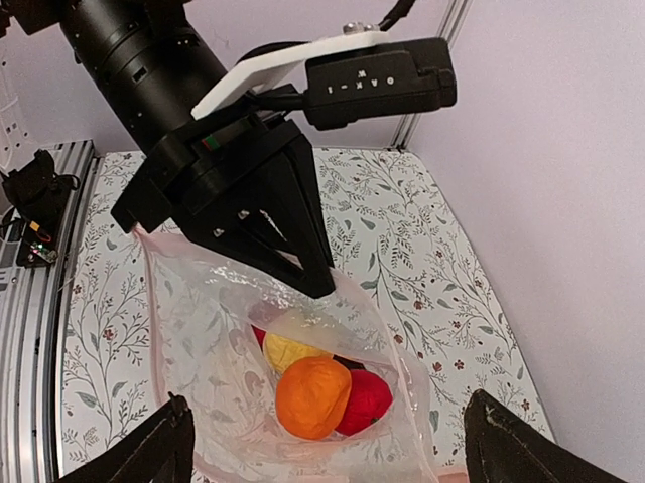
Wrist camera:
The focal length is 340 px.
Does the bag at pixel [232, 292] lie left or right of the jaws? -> Left
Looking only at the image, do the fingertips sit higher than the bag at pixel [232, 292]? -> No
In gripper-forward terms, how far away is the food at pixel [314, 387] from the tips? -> Roughly 12.2 cm
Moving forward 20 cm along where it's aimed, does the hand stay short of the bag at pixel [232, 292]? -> No
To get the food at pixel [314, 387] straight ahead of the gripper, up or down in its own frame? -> Down
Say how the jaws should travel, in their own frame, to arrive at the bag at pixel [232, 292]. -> 5.4 cm to the left / 2.3 cm down / 9.9 cm forward
